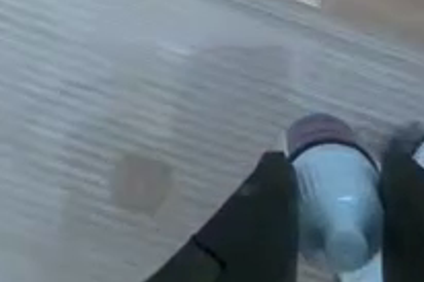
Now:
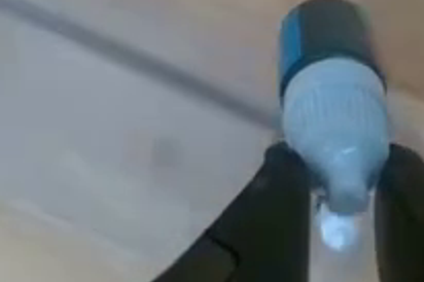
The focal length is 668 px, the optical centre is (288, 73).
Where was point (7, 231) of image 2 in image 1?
out of view
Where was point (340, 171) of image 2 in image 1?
moved
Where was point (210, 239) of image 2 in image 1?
on the gripper
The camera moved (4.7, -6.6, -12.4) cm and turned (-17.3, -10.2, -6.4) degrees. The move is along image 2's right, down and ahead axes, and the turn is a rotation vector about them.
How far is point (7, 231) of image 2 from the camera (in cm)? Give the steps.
Match in image 1: out of view, so can't triangulate
Estimated depth ≈ 33.3 cm
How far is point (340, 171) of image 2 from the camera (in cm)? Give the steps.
Match in image 1: it moved, so can't triangulate
Estimated depth ≈ 9.6 cm
